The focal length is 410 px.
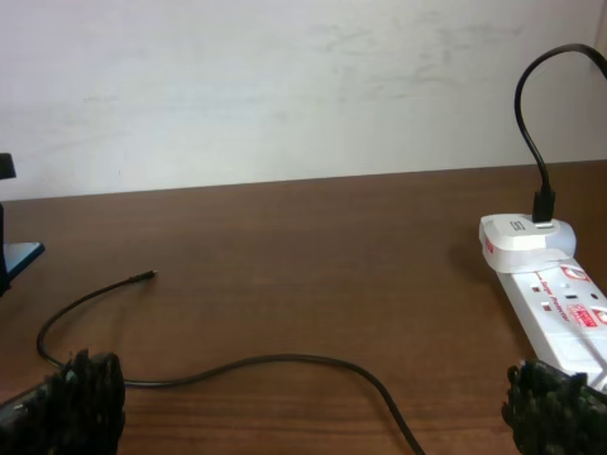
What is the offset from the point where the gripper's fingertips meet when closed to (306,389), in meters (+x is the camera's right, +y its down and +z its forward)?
(-0.002, 0.082, 0.200)

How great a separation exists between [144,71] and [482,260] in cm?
49.3

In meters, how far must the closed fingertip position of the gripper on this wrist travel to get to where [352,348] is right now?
0.24

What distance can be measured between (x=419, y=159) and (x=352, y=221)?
178 millimetres

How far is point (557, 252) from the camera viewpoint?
32.7cm

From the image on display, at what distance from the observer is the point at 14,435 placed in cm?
6.5

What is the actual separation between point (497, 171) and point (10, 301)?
0.62 metres

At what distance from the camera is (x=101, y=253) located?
503 millimetres

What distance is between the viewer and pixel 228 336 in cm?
35.2

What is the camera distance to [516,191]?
1.703ft

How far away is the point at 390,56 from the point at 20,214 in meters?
0.59

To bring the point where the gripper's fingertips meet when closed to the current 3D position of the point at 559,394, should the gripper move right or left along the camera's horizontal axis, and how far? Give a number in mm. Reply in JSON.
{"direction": "right", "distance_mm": 45}

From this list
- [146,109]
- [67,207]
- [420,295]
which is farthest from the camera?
[67,207]

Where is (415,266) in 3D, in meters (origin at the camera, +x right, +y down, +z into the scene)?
(0.113, 0.038, 0.406)

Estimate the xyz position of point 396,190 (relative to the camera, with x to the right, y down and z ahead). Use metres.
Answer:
(0.129, -0.052, 0.562)

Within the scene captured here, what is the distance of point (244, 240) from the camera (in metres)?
0.49

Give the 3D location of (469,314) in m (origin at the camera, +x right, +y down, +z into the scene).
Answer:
(0.140, 0.073, 0.339)

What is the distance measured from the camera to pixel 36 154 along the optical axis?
640 mm

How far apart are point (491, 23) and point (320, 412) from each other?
0.50 m

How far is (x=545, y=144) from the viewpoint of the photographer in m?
0.57

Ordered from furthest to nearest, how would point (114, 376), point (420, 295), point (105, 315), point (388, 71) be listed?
1. point (388, 71)
2. point (105, 315)
3. point (420, 295)
4. point (114, 376)

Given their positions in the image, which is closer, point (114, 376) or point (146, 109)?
point (114, 376)

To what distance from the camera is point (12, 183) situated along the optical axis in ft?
2.19

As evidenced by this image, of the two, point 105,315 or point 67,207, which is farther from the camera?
point 67,207

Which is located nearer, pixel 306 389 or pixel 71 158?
pixel 306 389

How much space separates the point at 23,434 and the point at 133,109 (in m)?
0.60

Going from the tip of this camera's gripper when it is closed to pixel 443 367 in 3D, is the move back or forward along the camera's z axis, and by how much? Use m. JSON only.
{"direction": "forward", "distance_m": 0.201}
